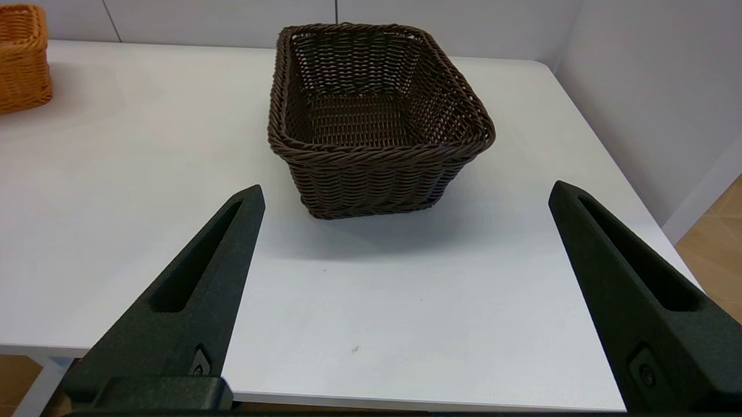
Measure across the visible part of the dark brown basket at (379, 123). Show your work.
True span ≈ 19.8 cm
Opposite edges: (269, 121), (491, 121)
Apparent span = 491 - 269 = 222 px
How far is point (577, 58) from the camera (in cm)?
62.2
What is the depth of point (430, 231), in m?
0.363
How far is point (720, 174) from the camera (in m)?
0.375
